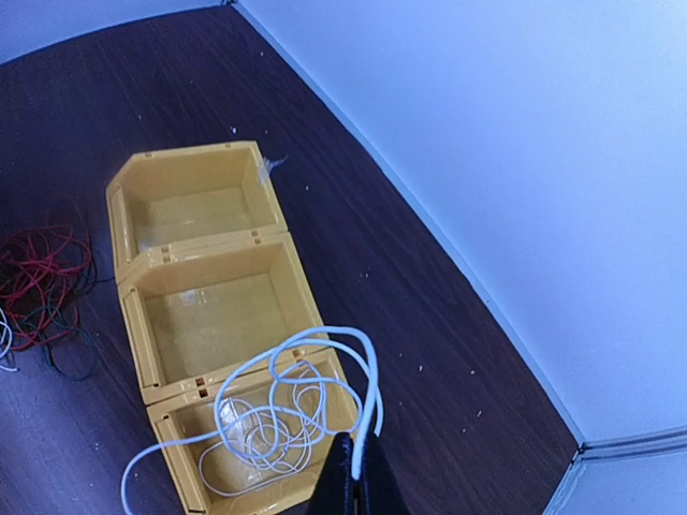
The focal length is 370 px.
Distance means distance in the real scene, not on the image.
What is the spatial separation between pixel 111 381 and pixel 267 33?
25.94 inches

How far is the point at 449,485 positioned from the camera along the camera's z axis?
0.379 m

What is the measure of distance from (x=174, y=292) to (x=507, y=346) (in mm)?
465

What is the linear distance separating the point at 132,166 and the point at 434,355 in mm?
422

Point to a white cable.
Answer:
(322, 359)

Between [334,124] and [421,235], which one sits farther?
[334,124]

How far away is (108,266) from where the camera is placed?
34.0 cm

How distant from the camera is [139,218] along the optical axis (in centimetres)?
37.3

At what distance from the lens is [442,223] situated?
555 mm

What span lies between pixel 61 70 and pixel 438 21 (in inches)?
22.96

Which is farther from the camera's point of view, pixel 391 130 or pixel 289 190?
pixel 391 130

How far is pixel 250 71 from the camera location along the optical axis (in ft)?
1.815

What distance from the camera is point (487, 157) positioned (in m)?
0.452

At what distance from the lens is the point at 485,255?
1.711 feet

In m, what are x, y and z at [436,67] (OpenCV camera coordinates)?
(0.119, -0.256, 0.441)

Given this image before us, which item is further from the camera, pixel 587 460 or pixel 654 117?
pixel 587 460

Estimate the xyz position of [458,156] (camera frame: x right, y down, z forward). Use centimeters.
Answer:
(15.4, -13.9, 48.3)

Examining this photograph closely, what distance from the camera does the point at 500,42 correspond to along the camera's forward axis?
36.3 cm
